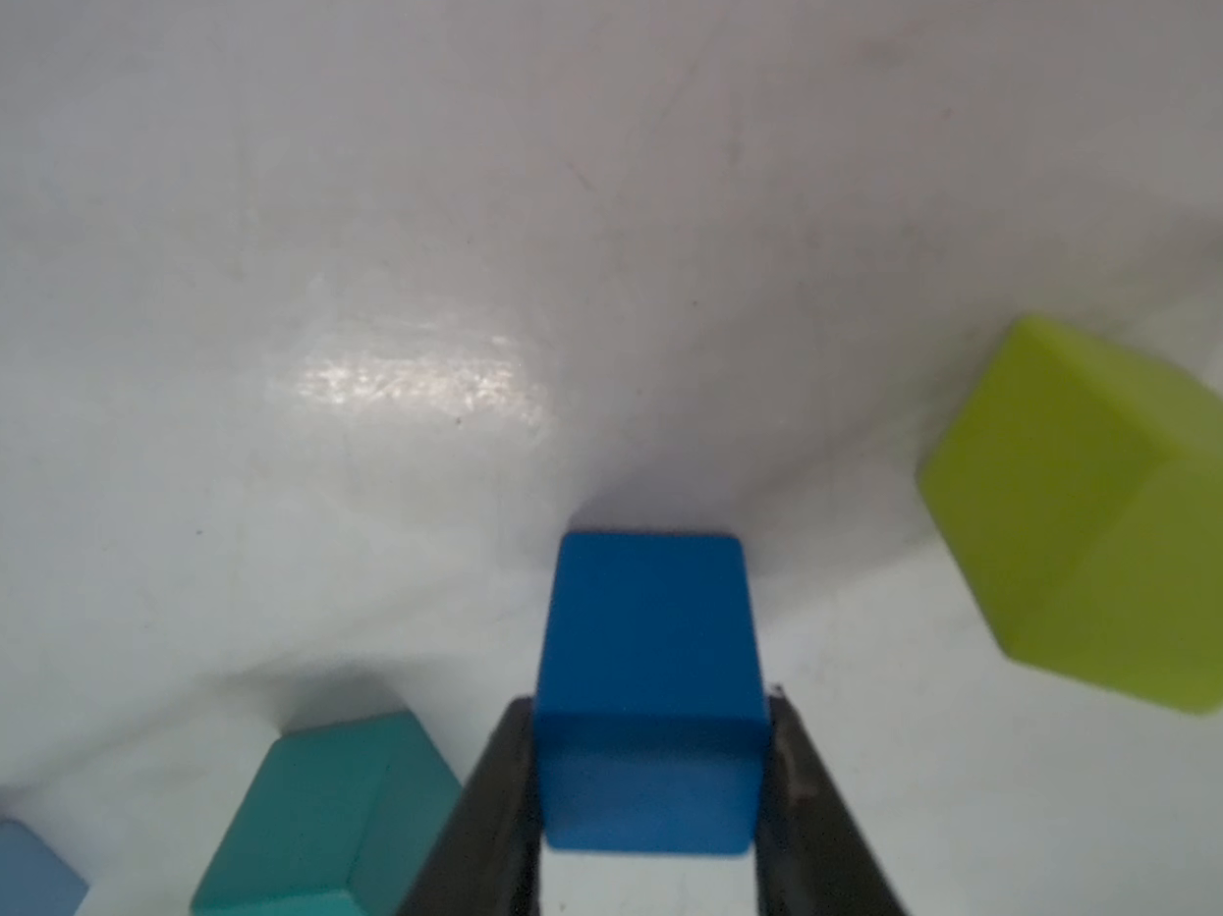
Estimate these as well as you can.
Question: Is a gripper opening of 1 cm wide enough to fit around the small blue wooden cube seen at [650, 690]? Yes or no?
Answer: No.

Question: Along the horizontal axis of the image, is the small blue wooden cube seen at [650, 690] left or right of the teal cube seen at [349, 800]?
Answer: Right.

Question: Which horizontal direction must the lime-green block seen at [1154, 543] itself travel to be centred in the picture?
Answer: Left.

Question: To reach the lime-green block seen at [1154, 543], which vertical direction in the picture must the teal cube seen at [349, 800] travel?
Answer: Up.

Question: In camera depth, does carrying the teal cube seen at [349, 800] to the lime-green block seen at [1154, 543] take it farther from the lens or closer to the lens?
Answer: Closer.

